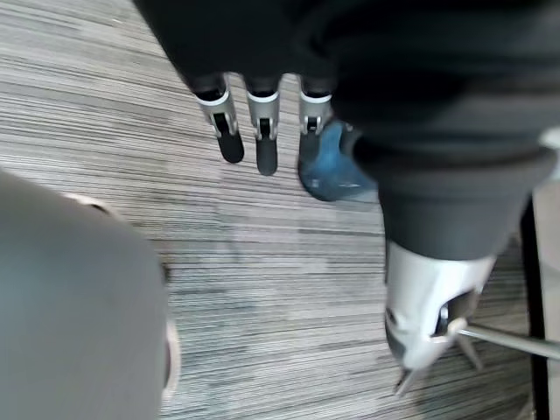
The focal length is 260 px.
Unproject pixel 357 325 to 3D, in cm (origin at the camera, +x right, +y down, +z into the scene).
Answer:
(17.3, 27.5, 67.8)

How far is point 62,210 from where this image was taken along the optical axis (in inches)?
4.93

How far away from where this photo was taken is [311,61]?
0.069 m

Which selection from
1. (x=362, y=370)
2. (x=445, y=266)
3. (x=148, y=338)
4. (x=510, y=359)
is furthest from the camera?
(x=510, y=359)

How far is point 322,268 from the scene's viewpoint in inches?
25.90

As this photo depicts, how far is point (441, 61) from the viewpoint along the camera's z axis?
0.037 meters

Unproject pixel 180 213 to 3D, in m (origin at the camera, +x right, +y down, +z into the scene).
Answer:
(-0.222, -0.010, 0.540)

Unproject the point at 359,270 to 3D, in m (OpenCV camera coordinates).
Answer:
(0.185, 0.140, 0.703)

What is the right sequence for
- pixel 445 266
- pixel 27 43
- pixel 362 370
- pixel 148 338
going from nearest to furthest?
pixel 445 266 → pixel 148 338 → pixel 27 43 → pixel 362 370

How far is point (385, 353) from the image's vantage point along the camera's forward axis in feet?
2.302

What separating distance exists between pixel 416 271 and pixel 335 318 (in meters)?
0.626

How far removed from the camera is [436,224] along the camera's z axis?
0.213 feet

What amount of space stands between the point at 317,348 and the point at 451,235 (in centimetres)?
63.7

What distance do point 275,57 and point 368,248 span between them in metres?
0.700

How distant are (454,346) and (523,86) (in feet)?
3.247

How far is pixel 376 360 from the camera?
2.255 feet

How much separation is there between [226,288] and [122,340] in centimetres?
43.9

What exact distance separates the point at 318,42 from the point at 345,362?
72.4 cm

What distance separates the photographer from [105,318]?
0.402 ft

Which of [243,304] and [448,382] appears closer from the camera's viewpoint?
[243,304]

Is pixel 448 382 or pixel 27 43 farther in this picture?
pixel 448 382

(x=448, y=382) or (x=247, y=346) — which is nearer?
(x=247, y=346)

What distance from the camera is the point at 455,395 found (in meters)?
0.757
